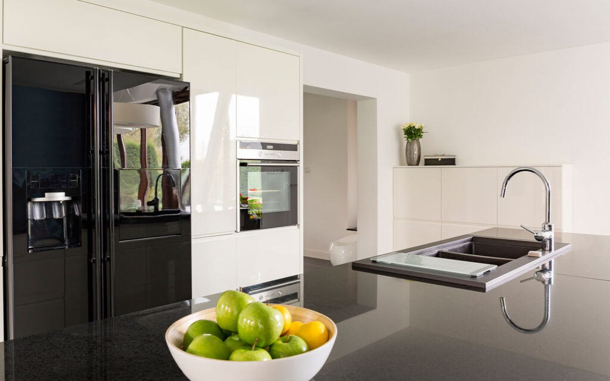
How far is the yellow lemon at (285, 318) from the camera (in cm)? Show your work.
Edges: (275, 304), (285, 333)
Actual size ≈ 5.0 cm
Apparent size = sqrt((285 - 275)^2 + (333 - 304)^2) = 31 px
Focal length ≈ 480 px
Depth = focal length * actual size / apparent size = 480 * 5.0 / 31 = 77.4 cm
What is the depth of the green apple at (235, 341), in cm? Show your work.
Edges: (232, 333), (243, 348)
Actual size ≈ 2.8 cm
Apparent size = sqrt((243 - 232)^2 + (348 - 333)^2) = 19 px
Depth = focal length * actual size / apparent size = 480 * 2.8 / 19 = 70.7 cm
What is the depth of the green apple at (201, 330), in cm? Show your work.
Edges: (183, 340), (223, 332)
Actual size ≈ 6.7 cm
Apparent size = sqrt((223 - 183)^2 + (340 - 332)^2) = 41 px
Depth = focal length * actual size / apparent size = 480 * 6.7 / 41 = 78.4 cm
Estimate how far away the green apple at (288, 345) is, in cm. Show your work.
Edges: (268, 351), (306, 343)
Actual size ≈ 5.9 cm
Apparent size = sqrt((306 - 268)^2 + (351 - 343)^2) = 39 px
Depth = focal length * actual size / apparent size = 480 * 5.9 / 39 = 72.6 cm
